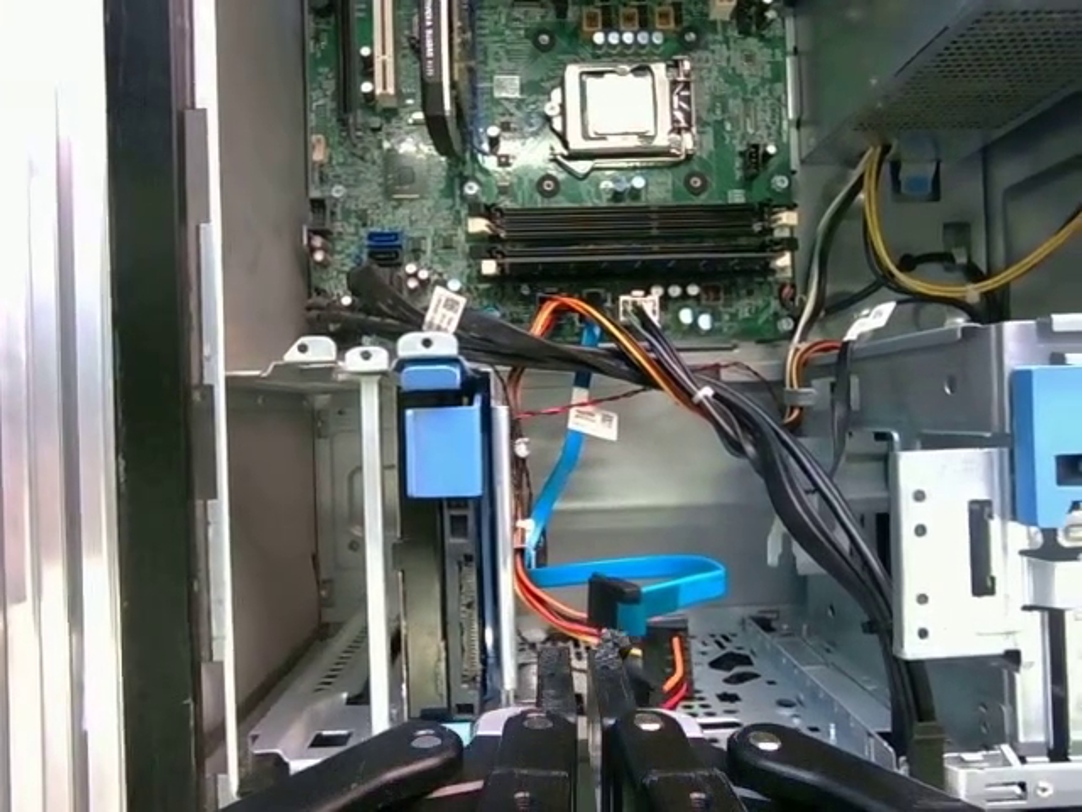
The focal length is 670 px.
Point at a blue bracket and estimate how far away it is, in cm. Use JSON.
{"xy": [1045, 393], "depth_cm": 18.6}
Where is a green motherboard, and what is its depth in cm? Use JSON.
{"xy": [614, 170], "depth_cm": 33.7}
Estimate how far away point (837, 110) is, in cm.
30.8
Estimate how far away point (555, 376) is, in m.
0.323
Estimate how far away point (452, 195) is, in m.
0.335
